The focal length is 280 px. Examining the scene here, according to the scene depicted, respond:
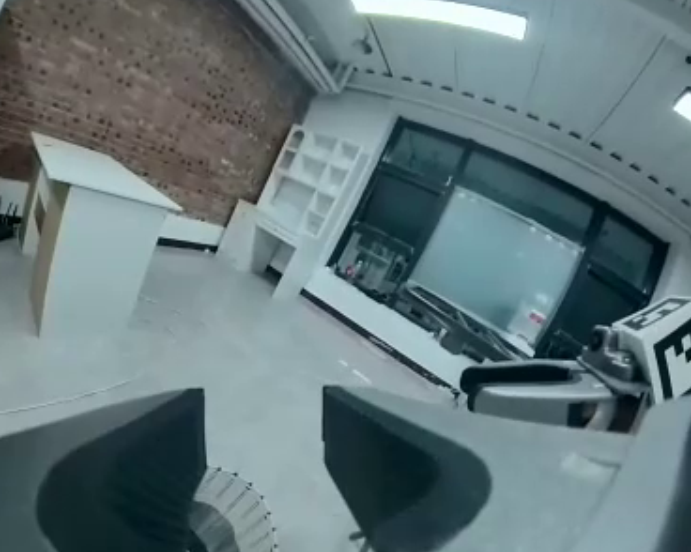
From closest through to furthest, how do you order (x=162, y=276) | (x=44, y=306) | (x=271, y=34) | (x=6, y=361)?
(x=6, y=361) → (x=44, y=306) → (x=162, y=276) → (x=271, y=34)

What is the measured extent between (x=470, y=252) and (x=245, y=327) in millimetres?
2577

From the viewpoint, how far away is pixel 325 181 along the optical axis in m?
3.151

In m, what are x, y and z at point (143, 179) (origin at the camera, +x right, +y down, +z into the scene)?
(-1.746, -0.858, 1.971)

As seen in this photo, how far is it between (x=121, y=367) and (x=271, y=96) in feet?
10.207

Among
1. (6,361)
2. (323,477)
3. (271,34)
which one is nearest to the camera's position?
(6,361)

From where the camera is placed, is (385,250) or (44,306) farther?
(385,250)

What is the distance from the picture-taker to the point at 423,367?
9.989 ft

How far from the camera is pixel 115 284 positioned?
989 mm

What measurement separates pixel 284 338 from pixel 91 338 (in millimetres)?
1416

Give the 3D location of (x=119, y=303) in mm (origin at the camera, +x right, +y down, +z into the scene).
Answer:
(-1044, 155, 1051)

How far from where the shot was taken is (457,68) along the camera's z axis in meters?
2.418

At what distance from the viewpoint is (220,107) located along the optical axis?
7.563 feet

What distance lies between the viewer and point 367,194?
3.572 meters

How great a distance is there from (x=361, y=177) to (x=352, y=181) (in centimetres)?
20.3

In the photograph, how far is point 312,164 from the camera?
3.256 m

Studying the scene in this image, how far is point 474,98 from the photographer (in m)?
2.814

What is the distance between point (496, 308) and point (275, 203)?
2.956 m

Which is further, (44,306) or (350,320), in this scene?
(350,320)

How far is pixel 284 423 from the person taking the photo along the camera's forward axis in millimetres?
1325

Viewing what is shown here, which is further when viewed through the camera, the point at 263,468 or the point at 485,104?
the point at 485,104

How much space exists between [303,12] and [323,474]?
3758 mm

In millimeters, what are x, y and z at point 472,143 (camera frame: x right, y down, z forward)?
(1583, -1526, 3226)
